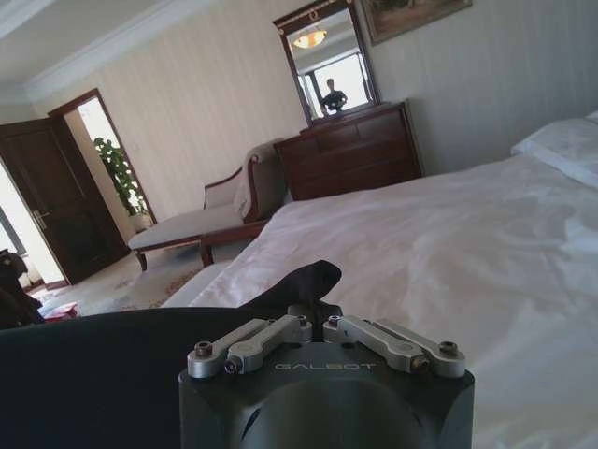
**Question:** Could you tell me how far apart the point at (545, 240) and the point at (455, 65) really are?
**Answer:** 2.78 metres.

**Question:** Hey, which is nearer the camera, the point at (277, 96) or the point at (455, 65)?
**Answer:** The point at (455, 65).

**Question:** How far away does the point at (274, 83) sit from the point where this was shot?
**Answer:** 3.57 metres.

**Question:** Determine whether the point at (545, 240) or the point at (60, 50) is closer to the camera.
**Answer:** The point at (545, 240).

**Question:** Find the depth of the point at (249, 172).
**Answer:** 3.16 metres.

**Question:** Between the point at (249, 172) and the point at (274, 83), how far is it?
**Answer:** 1.04 metres.

